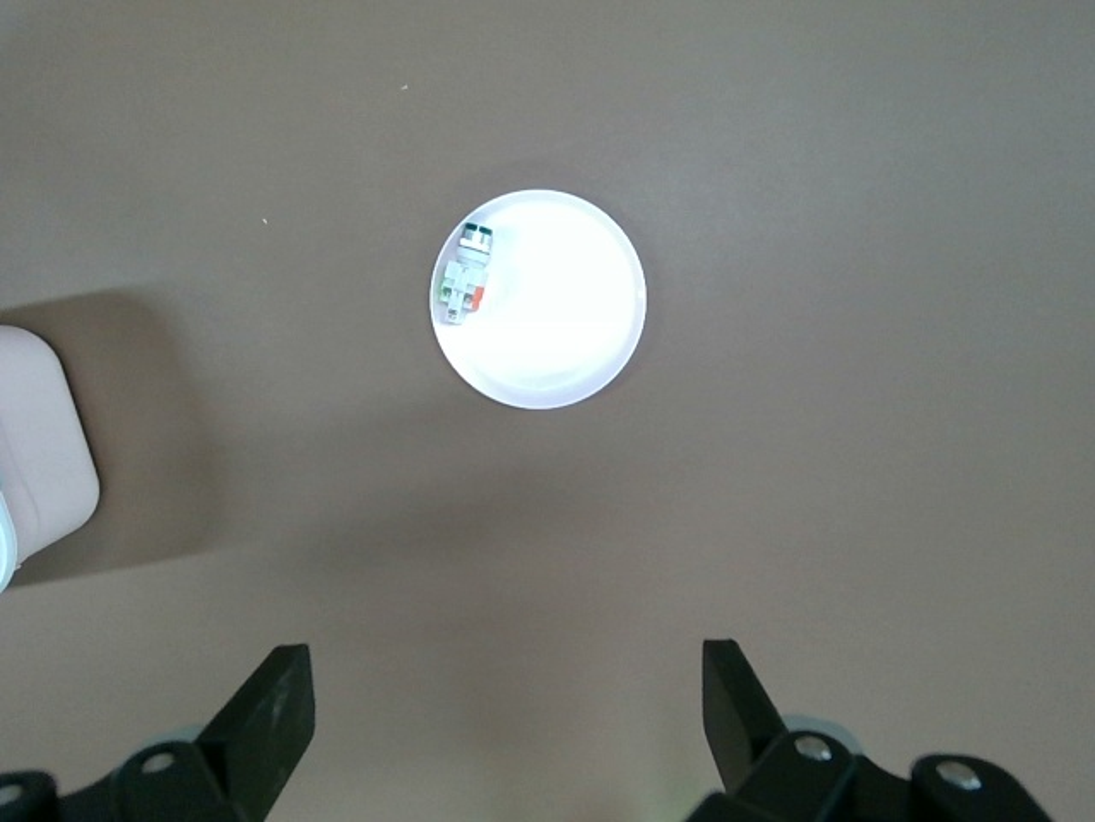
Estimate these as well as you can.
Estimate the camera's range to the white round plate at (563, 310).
approximately 57.9 centimeters
